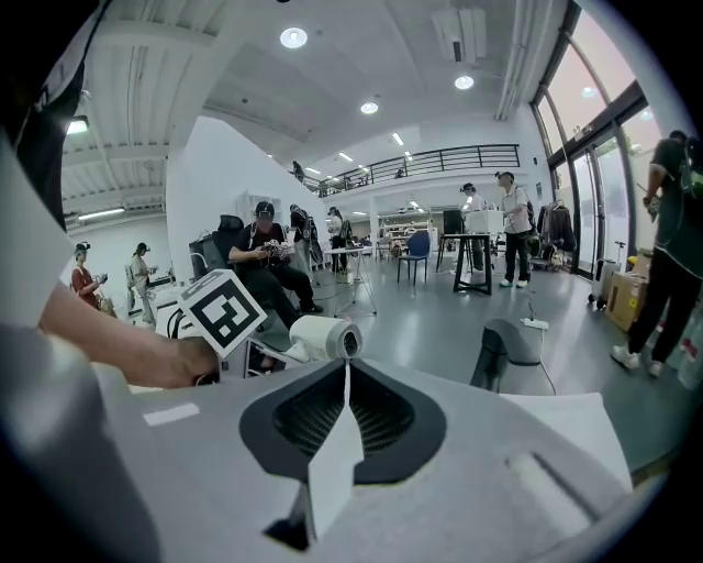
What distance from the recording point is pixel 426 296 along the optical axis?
1.88 metres

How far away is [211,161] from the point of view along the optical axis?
2.11 m

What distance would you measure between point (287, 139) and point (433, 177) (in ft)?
18.67

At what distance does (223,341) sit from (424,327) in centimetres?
138.6

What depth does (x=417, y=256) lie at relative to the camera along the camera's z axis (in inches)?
91.25

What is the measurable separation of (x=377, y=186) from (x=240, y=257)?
524.3cm

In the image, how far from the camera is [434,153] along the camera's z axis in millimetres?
4275

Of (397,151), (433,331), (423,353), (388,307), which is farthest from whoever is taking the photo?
(397,151)

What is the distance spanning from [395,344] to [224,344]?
44.86 inches

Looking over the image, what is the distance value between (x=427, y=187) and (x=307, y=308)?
509.5 centimetres

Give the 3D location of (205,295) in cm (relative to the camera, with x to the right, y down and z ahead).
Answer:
(-13.7, 1.7, 13.0)

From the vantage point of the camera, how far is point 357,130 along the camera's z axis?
186.08 inches

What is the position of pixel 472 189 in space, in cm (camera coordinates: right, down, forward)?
(219.7, -156.5, 233.0)

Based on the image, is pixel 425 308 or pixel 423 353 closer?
pixel 423 353

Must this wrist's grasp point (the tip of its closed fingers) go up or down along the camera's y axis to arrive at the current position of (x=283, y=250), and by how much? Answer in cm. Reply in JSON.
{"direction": "up", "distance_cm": 31.9}

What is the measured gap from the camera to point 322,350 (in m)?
0.22

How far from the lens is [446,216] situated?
2.75m

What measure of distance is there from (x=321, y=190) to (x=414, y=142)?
3935mm

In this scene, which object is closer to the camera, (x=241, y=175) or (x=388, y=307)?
(x=388, y=307)

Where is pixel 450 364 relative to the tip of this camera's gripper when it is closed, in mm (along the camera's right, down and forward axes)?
(611, 461, 720)

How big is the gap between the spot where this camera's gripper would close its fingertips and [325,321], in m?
0.15

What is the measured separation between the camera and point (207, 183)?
2.13m

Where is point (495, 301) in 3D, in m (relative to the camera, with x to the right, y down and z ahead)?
(1.606, 0.262, 1.453)

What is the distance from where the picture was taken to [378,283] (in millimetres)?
2601

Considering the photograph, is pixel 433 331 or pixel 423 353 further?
pixel 433 331

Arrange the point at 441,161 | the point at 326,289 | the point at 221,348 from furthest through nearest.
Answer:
the point at 441,161 → the point at 326,289 → the point at 221,348

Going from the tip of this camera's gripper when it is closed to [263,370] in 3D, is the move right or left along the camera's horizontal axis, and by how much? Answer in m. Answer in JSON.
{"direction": "left", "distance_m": 0.096}
